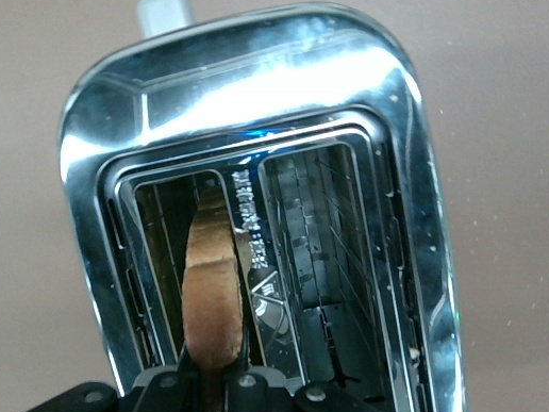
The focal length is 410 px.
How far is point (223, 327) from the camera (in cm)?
13.0
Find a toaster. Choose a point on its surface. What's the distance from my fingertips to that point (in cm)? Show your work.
Where the fingertips would meet: at (217, 348), depth ≈ 16.4 cm
Toaster: at (285, 109), depth ≈ 15.5 cm
Forward = object depth - fingertip depth = 15.5 - 16.4 = -0.9 cm
Right of the fingertips ≈ 2.6 cm
Down from the fingertips ≈ -9.4 cm
Total distance = √(forward² + right² + down²) = √((-0.9)² + 2.6² + (-9.4)²) = 9.8 cm
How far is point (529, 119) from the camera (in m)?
0.328
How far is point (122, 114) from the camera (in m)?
0.161
